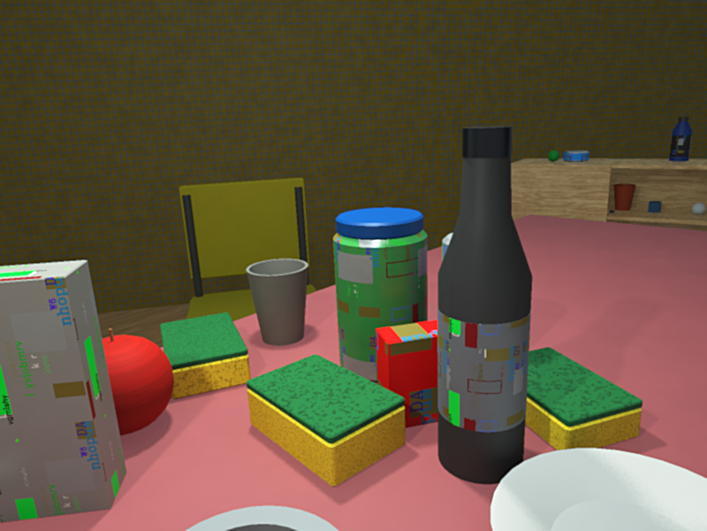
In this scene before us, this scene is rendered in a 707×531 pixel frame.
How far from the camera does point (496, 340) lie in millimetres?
329

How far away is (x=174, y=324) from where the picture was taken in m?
0.570

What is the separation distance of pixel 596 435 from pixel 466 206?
0.649 ft

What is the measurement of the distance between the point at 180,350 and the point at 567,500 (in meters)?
0.350

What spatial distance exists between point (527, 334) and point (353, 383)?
0.143 meters

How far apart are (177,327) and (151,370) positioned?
14.9 cm

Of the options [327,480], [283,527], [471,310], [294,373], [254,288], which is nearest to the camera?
[283,527]

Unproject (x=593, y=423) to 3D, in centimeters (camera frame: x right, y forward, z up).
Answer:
(17.1, 38.0, -11.2)

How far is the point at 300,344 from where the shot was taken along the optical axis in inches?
23.26

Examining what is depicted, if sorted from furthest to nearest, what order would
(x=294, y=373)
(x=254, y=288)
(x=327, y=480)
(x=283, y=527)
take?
(x=254, y=288)
(x=294, y=373)
(x=327, y=480)
(x=283, y=527)

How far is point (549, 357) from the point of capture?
46.6 centimetres

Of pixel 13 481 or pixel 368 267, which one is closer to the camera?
pixel 13 481

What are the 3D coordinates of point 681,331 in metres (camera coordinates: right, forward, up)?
(0.357, 0.580, -0.072)

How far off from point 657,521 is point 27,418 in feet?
1.256

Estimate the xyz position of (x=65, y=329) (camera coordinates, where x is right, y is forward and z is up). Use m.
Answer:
(-0.170, 0.315, -0.038)

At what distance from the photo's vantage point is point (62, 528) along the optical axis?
33.6 centimetres

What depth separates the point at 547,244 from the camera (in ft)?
3.175

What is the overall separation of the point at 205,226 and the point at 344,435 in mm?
1588

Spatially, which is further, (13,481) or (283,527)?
(13,481)

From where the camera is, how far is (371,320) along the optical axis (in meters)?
0.476

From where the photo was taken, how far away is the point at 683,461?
1.218 feet

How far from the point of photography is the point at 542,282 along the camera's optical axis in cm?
76.1

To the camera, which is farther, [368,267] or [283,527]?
[368,267]
